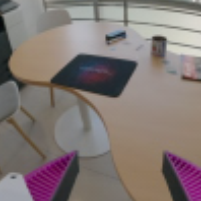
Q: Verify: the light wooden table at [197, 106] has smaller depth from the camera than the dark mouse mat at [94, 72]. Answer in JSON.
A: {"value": true}
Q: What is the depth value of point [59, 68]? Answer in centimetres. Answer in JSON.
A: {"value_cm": 77.8}
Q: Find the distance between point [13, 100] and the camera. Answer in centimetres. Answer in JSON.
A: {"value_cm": 112.7}
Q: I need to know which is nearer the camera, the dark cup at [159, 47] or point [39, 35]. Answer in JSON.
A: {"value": "dark cup at [159, 47]"}
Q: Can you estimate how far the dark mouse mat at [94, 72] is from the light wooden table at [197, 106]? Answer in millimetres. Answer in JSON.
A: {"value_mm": 421}
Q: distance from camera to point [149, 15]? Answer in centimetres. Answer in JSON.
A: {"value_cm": 188.8}
